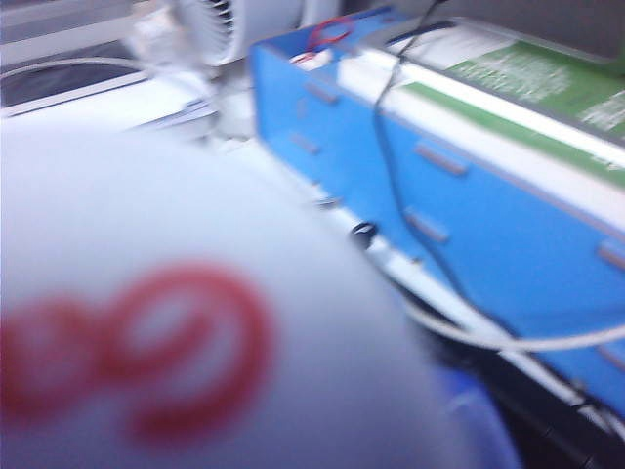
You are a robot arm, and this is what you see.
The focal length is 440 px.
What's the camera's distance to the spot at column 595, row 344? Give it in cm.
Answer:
26.0 centimeters.
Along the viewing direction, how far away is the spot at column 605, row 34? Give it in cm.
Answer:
36.1 centimeters.
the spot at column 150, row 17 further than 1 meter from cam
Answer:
No.
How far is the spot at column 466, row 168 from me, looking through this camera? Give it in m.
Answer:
0.291 meters.
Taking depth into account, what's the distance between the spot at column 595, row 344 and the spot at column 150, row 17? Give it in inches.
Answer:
24.8 inches.
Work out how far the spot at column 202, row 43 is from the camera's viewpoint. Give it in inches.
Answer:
22.1 inches.
